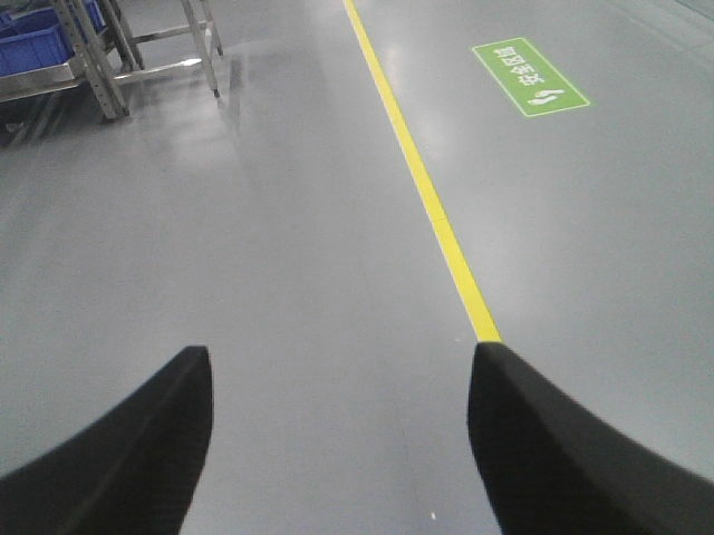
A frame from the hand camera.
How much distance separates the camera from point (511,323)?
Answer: 1.406m
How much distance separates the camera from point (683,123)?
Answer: 1.982m
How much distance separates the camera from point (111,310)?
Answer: 1.672m
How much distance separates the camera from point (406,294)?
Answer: 1.534m
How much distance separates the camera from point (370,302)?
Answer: 1.531m
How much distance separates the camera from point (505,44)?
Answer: 2.702m
